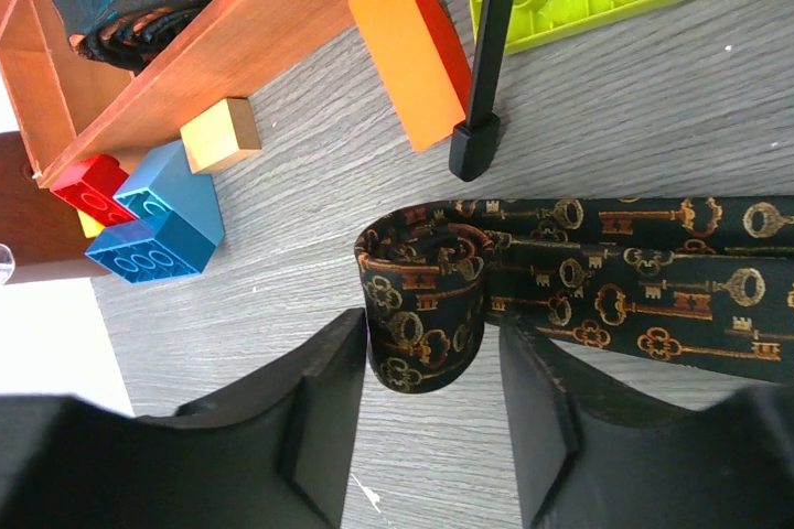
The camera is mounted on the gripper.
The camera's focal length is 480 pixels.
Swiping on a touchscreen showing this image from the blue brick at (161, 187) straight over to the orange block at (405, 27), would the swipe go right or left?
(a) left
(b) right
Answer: (b)
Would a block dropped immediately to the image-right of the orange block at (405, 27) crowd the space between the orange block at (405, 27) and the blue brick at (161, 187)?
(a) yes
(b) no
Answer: (b)
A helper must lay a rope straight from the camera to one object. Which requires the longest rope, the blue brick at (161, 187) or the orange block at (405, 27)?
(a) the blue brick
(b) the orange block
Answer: (a)
